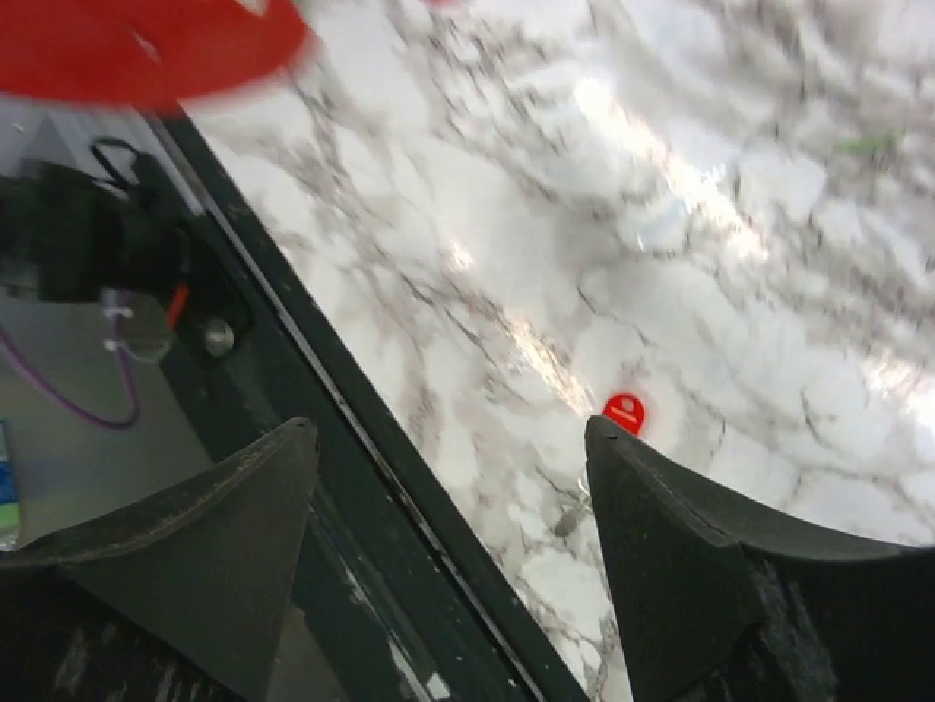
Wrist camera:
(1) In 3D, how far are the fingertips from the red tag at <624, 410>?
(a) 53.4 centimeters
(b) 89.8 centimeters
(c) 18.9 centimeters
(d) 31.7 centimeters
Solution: (c)
